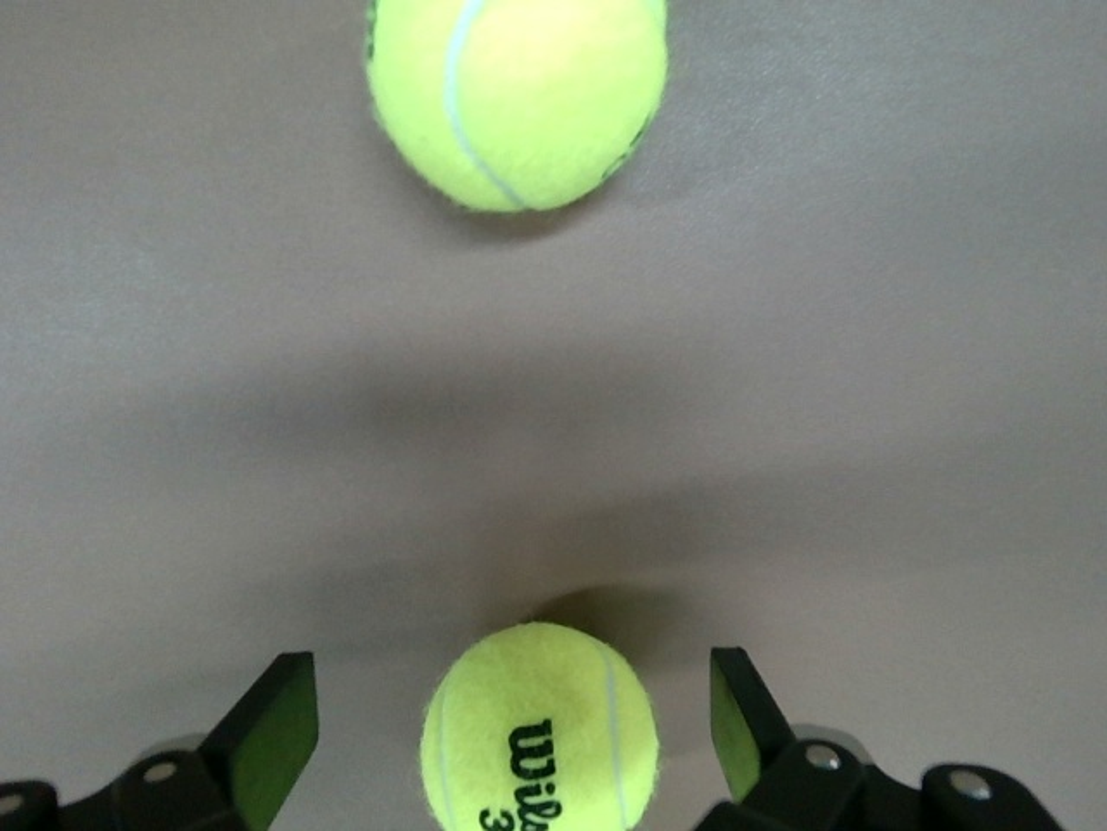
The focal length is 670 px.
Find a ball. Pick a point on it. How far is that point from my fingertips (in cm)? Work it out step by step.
Where the fingertips would meet: pixel (513, 662), depth ≈ 16.4 cm
Ball: pixel (540, 731), depth ≈ 17.9 cm
Ahead = object depth − fingertip depth = 17.9 − 16.4 = 1.5 cm
Right of the fingertips ≈ 0.6 cm
Down from the fingertips ≈ 2.4 cm
Distance = √(ahead² + right² + down²) = √(1.5² + 0.6² + 2.4²) = 2.9 cm
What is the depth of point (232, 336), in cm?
19.9
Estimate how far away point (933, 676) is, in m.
0.218
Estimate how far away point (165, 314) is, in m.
0.198
